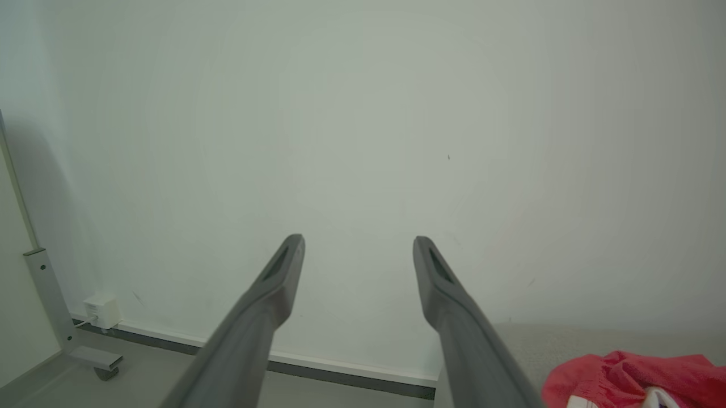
Q1. Quick check: how far is point (x=488, y=242) from point (x=313, y=370) in mm? Roughly is fine. Tell me briefly.
A1. ~570 mm

Q2. Find the distance between point (x=485, y=281) and point (x=247, y=170). Give it in mm. Roughly is fine. Tell me briefly.
A2. ~574 mm

Q3. camera to point (x=488, y=242) distance pls
Give it in mm. Roughly is fine. Answer in a sentence.
A3. Point (x=488, y=242) sits about 551 mm away.

Q4. Is it more than 900 mm from the camera to point (x=448, y=109)?
A4. No.

Q5. need distance point (x=378, y=234) to point (x=448, y=109)
Give it in mm. Roughly is fine. Tell me briefly.
A5. Around 279 mm, point to point.

Q6. From where this photo was taken, how far away is point (x=485, y=281) in mm? Roughly is fine. Tell me briefly.
A6. 577 mm or so.

Q7. Depth estimate for point (x=247, y=170), please. Give it in mm. Roughly is fine. Answer in a sentence.
A7. It's roughly 622 mm from the lens.

Q8. Guess how far point (x=378, y=234) is from the lens. Give it in mm. Roughly is fine. Tell me briefly.
A8. 599 mm.

